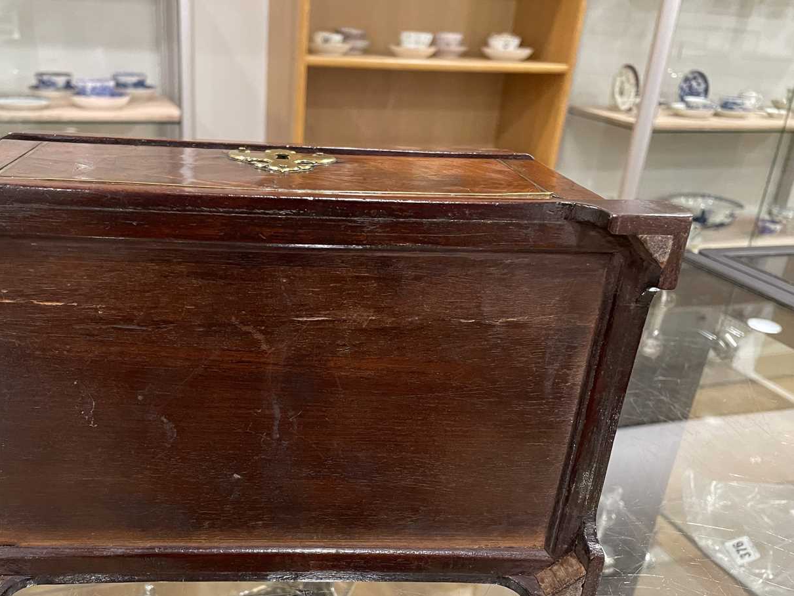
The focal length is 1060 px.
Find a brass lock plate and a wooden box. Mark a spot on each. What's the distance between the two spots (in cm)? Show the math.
Brass lock plate: pixel (280, 159), depth ≈ 39.5 cm
Wooden box: pixel (258, 364), depth ≈ 36.2 cm
Gap in the image plane ≈ 7.7 cm
Depth gap = 39.5 − 36.2 = 3.3 cm
Straight-line distance = √(gap in the image plane² + depth gap²) = √(7.7² + 3.3²) = 8.4 cm
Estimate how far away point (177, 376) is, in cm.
36.1
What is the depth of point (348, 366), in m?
0.363
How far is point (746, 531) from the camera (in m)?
0.464
